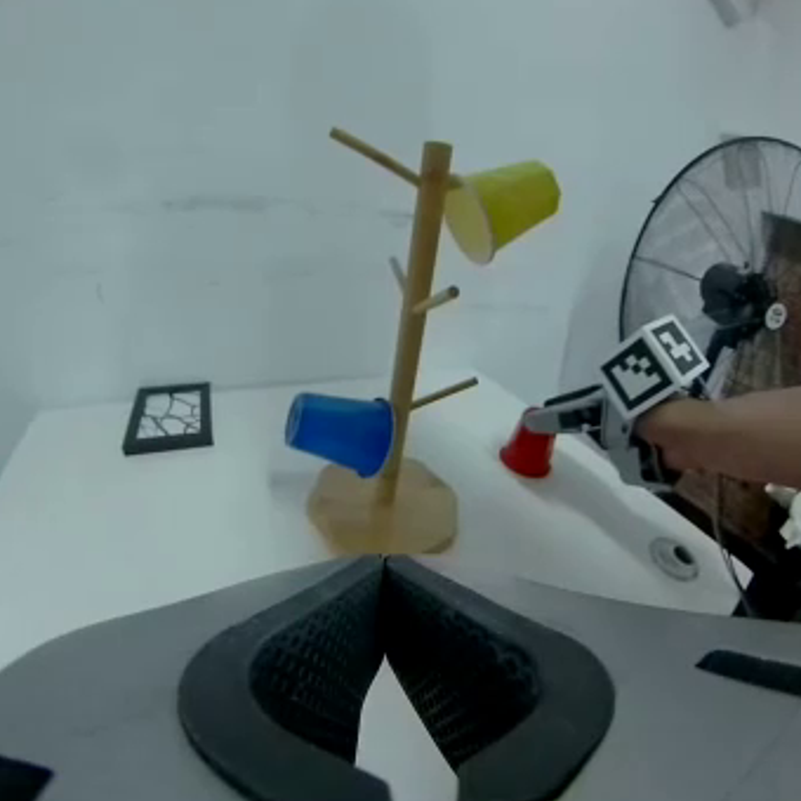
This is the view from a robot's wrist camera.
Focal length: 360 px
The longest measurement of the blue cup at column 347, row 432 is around 3.4 in.
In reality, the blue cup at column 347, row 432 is 2.1 in wide.
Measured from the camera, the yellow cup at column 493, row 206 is 8.9 in away.
